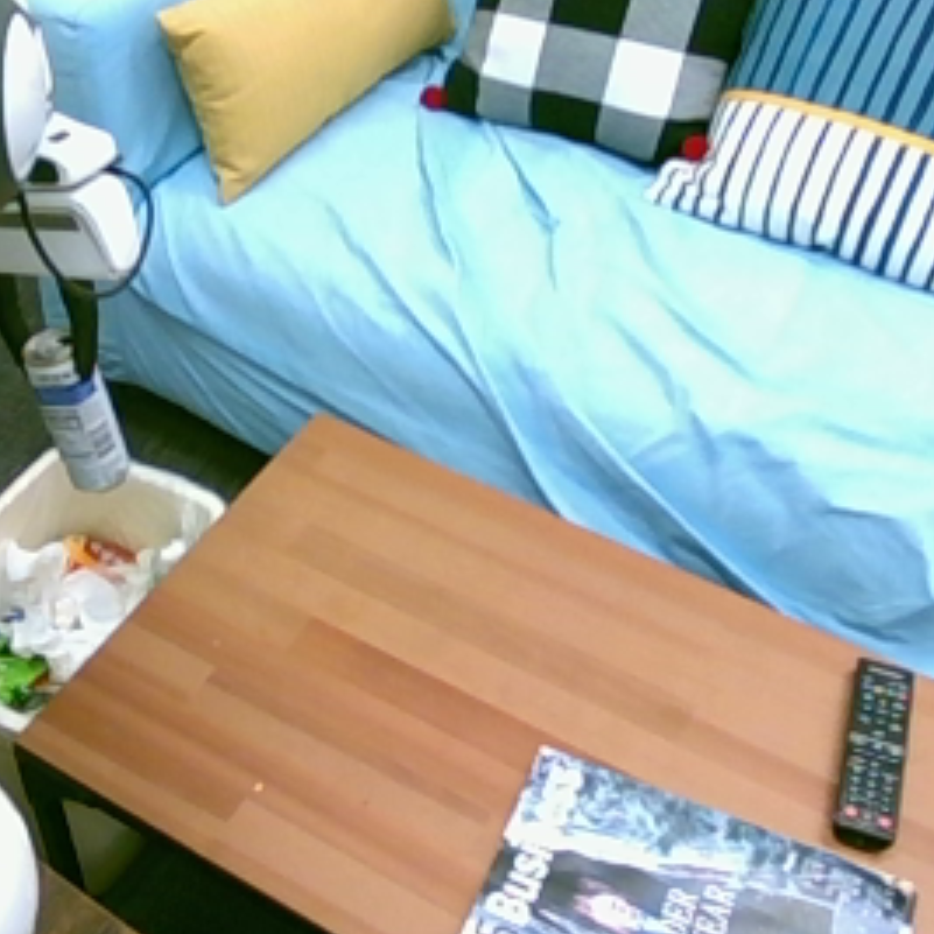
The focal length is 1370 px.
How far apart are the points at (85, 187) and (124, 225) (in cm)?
4.2
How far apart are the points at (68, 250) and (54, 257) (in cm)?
1.7
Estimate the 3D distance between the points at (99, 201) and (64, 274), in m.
0.083
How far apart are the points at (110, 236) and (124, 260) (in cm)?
2.5
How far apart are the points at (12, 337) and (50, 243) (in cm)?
11.7
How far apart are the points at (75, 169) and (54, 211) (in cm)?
5.3
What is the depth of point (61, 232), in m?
1.055
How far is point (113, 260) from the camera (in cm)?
104.4
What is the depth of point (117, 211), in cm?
104.2
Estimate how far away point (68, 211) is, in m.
1.044
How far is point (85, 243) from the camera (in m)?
1.049
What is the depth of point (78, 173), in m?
1.010
